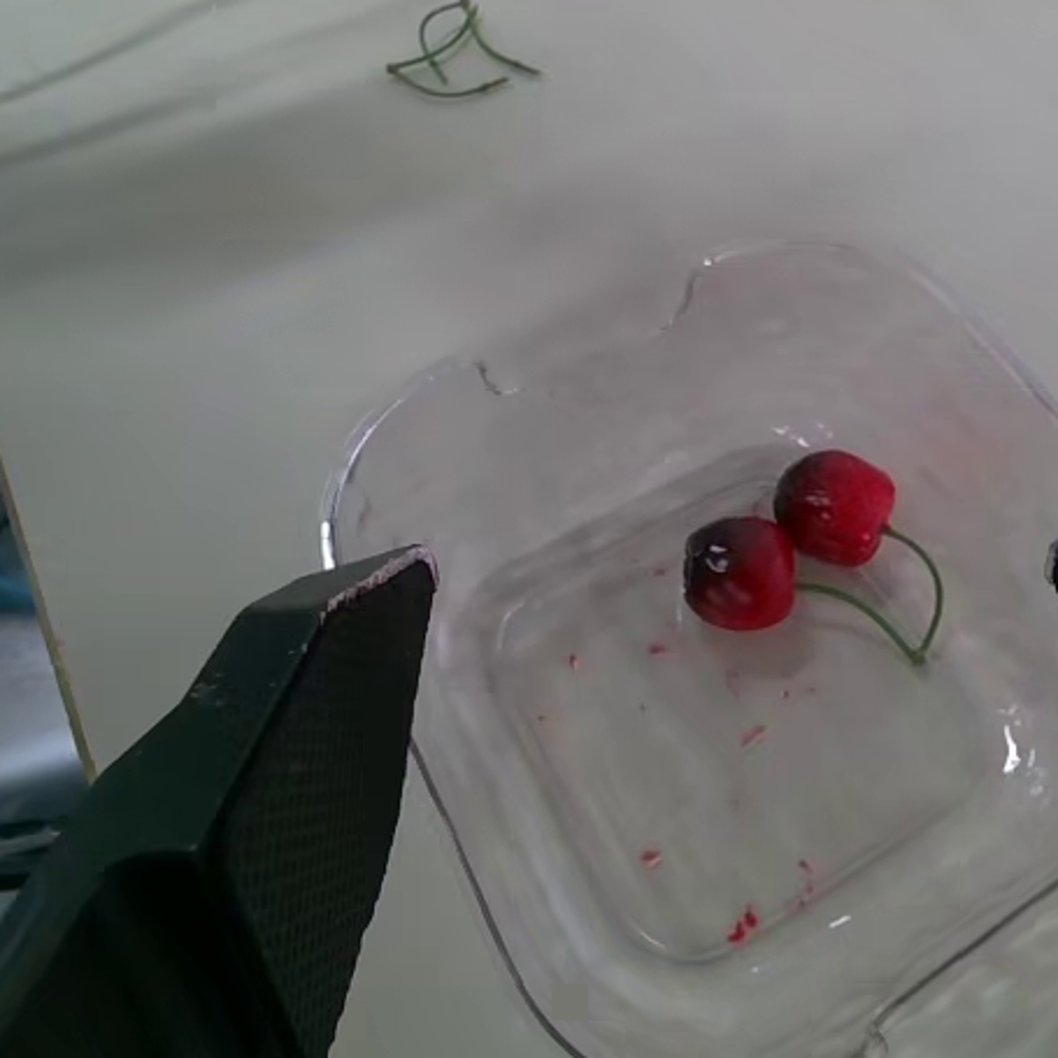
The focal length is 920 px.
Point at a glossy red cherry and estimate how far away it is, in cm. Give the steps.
Location: (738, 559)
Endpoints: (739, 517), (739, 628)
Size in pixels = 628 − 517 = 111 px
True size ≈ 2.9 cm
Depth = focal length × true size / size in pixels = 920 × 2.9 / 111 = 24.0 cm
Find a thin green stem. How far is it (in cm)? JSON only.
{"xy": [810, 587], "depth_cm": 25.0}
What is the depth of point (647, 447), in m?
0.275
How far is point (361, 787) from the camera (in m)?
0.076
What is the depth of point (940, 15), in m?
0.385
